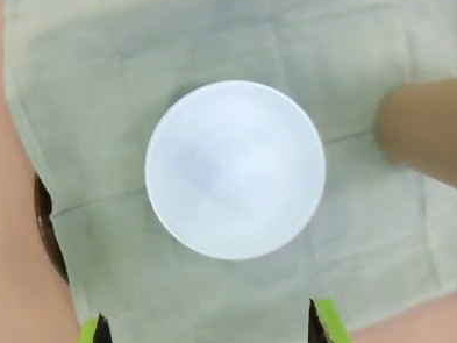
narrower than 290 mm, the pale blue bowl at x=235, y=169? Yes or no?
=> Yes
Tell me the distance from the viewpoint to the green mat at x=118, y=11. [millimeters] No need to be exact.
=> Roughly 277 mm from the viewpoint.
